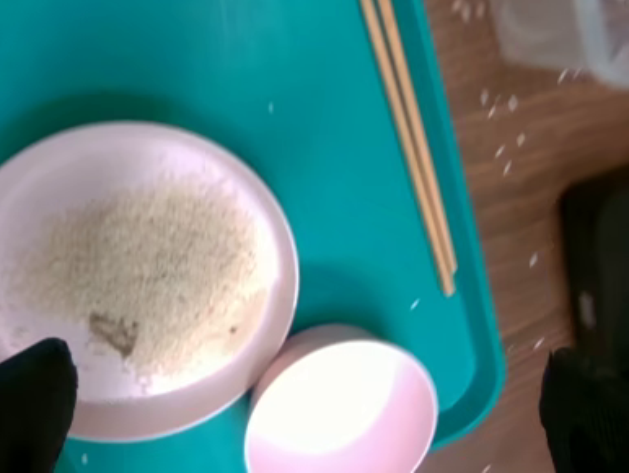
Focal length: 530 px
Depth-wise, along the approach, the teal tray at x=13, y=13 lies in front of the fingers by 0.205 m.
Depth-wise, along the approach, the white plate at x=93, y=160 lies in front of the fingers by 0.186 m.
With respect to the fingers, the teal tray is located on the left.
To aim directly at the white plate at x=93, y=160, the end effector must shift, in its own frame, down.
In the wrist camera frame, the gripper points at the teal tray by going up.
